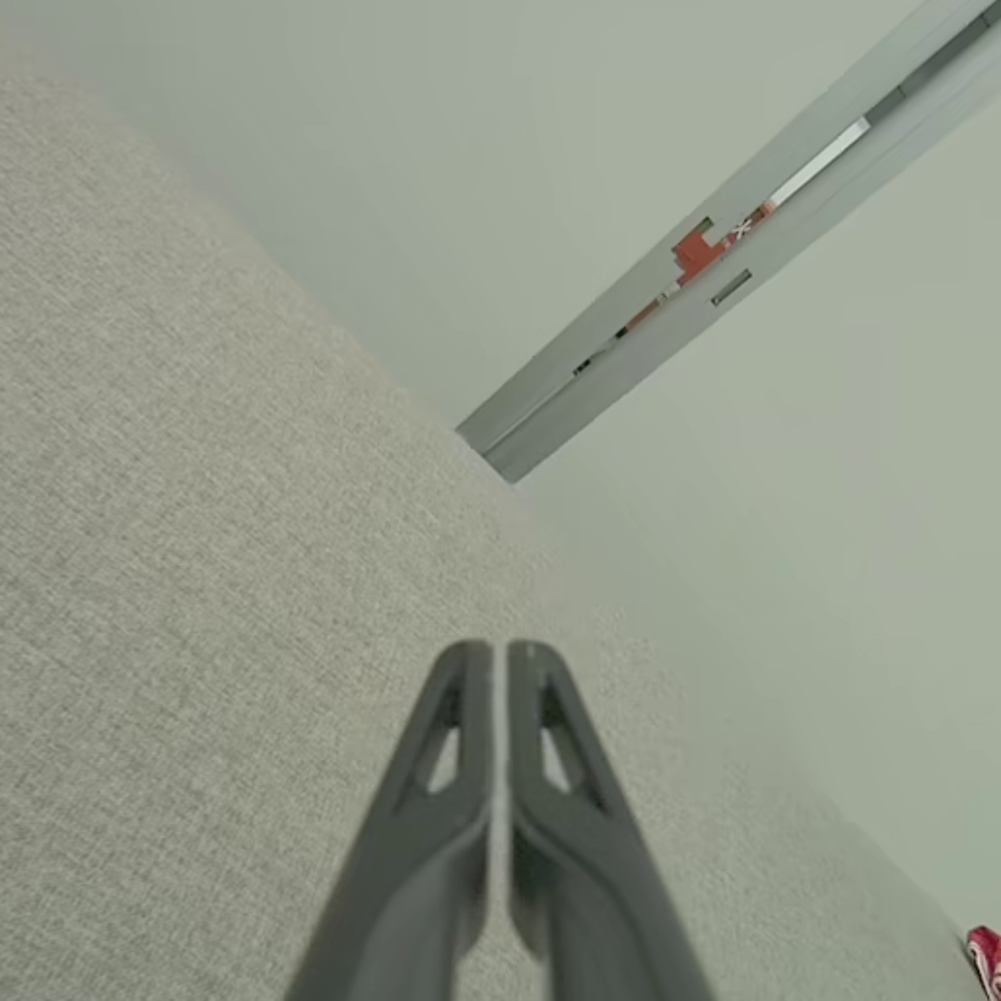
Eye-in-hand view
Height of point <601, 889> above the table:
5.8 inches
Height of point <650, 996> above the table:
5.9 inches
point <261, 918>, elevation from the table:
0.0 inches
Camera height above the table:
7.4 inches
